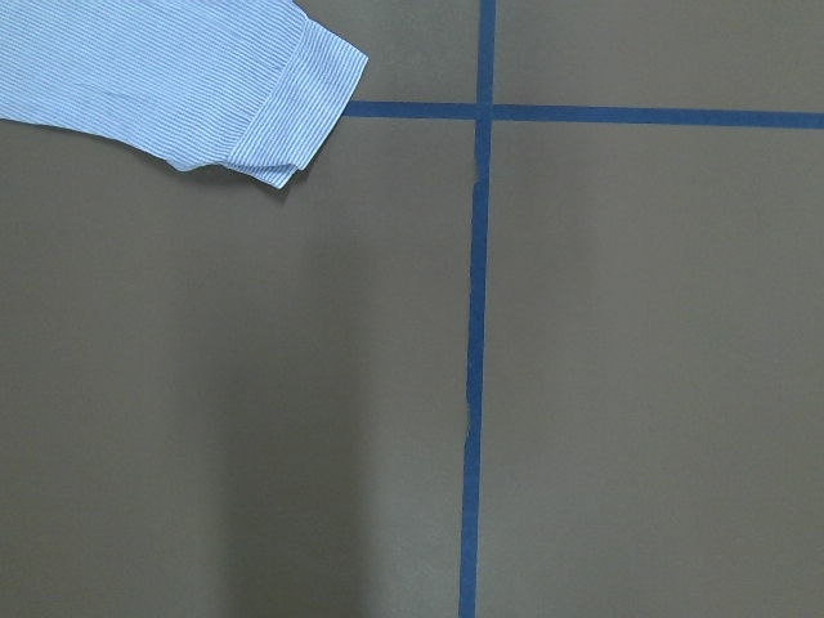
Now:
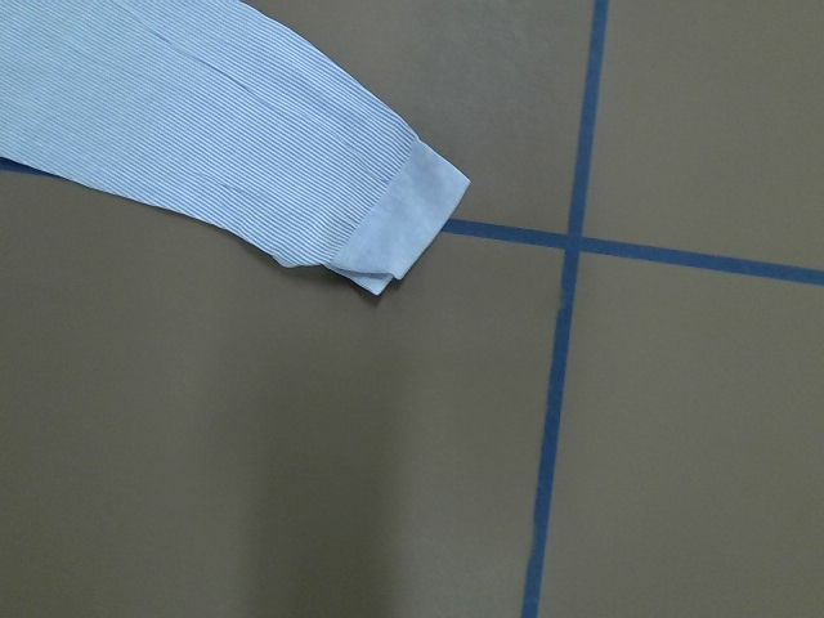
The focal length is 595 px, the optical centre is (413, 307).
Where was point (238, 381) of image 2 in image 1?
[148, 296]
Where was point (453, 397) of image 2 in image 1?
[373, 287]
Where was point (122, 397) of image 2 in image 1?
[31, 326]
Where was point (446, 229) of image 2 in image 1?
[349, 113]
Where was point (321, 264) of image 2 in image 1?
[217, 163]
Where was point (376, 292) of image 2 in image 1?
[279, 186]
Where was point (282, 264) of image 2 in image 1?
[178, 168]
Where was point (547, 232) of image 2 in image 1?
[455, 103]
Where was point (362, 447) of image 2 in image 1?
[284, 349]
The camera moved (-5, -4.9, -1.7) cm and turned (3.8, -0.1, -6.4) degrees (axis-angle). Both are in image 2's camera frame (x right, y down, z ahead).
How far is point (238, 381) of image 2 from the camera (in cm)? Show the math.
In image 1: (148, 296)
Lens distortion: small
Corrected for the turn = (148, 296) rotated by (-3.8, 0.1, 6.4) degrees = (150, 306)
Parallax in x = 150 - 238 = -88 px
Pixels from centre = 150 - 413 = -263 px
Depth = (focal length · move right - pixels from centre · move ahead) / parallax = (595 · (-5) - (-263) · (-1.7)) / (-88) = (-2975 - 447.1) / (-88) = -3422.1 / (-88) = 38.9 cm
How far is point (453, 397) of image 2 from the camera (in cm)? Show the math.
In image 1: (373, 287)
Lens distortion: small
Corrected for the turn = (373, 287) rotated by (-3.8, 0.1, 6.4) degrees = (374, 322)
Parallax in x = 374 - 453 = -79 px
Pixels from centre = 374 - 413 = -39 px
Depth = (focal length · move right - pixels from centre · move ahead) / parallax = (595 · (-5) - (-39) · (-1.7)) / (-79) = (-2975 - 66.3) / (-79) = -3041.3 / (-79) = 38.5 cm
